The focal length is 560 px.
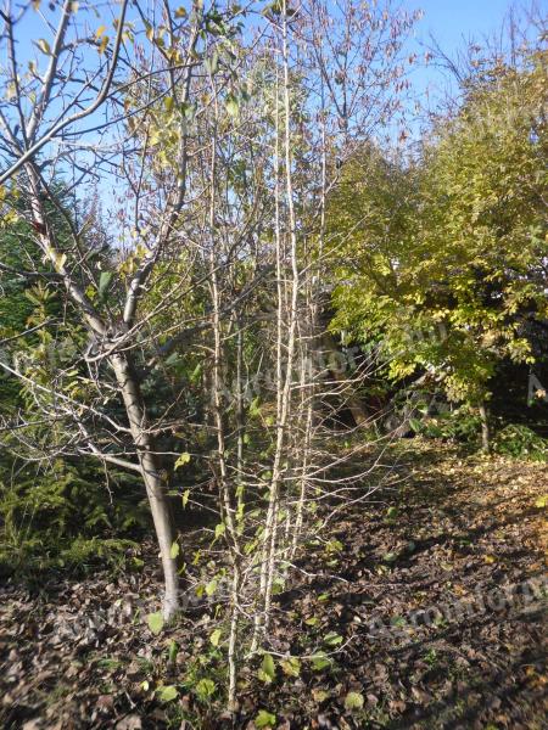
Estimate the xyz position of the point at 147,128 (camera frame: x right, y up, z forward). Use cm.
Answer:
(-58, 109, 260)

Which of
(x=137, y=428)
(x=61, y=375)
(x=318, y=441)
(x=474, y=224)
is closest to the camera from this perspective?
(x=61, y=375)

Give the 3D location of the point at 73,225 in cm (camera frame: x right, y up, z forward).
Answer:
(-93, 64, 260)

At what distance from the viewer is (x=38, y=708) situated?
268 cm

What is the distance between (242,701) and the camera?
105 inches

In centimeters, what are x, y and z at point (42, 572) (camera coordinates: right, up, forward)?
(-156, -140, 380)

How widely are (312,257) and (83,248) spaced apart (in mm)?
1588

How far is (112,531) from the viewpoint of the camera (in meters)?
4.14

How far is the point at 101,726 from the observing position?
8.31 ft

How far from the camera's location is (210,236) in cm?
300

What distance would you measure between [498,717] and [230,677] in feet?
4.12

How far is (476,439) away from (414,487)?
5.93 feet

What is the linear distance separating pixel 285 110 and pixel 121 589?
3118 mm

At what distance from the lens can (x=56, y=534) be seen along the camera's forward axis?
4.05 metres

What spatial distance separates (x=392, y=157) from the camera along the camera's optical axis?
690cm

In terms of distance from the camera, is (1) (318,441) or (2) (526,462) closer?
(1) (318,441)

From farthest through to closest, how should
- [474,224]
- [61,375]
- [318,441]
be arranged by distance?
[474,224]
[318,441]
[61,375]

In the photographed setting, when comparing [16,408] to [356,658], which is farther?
[16,408]

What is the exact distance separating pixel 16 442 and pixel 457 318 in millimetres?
4625

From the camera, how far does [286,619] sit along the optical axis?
131 inches

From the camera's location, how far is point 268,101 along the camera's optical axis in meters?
3.41

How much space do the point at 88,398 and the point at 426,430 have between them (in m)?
5.25

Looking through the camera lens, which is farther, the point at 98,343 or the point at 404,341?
the point at 404,341
